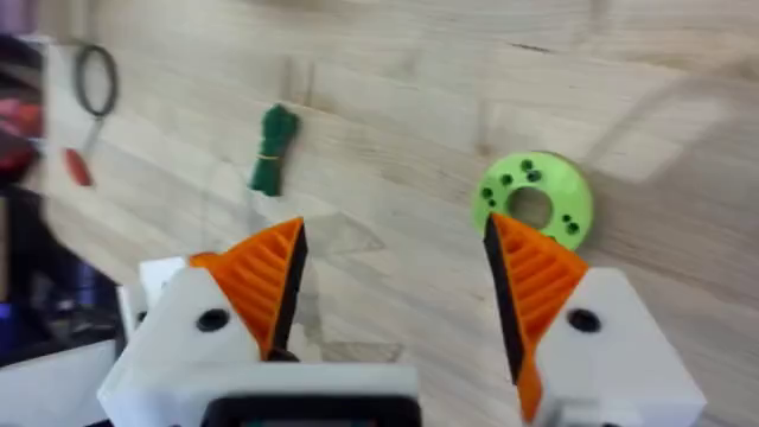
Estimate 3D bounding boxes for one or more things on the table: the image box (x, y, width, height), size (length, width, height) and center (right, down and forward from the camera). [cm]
green plastic ring: [471, 152, 122, 98], [8.8, 6.7, 2.1], [12.1, -1.5, 33.9] cm
green string bundle: [249, 104, 50, 93], [9.8, 2.7, 2.5], [-11.4, -6.9, 47.3] cm

